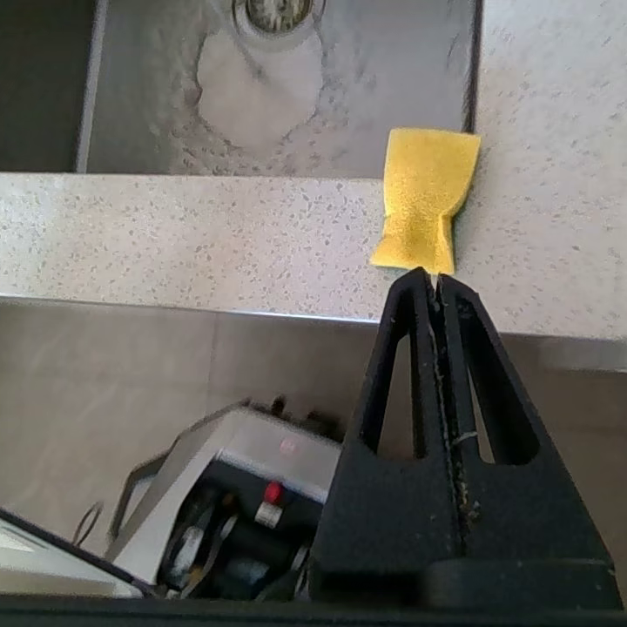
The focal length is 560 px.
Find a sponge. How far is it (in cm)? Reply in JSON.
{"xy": [425, 199], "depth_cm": 38.4}
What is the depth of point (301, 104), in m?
0.687
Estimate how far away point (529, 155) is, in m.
0.396
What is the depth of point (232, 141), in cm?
69.6
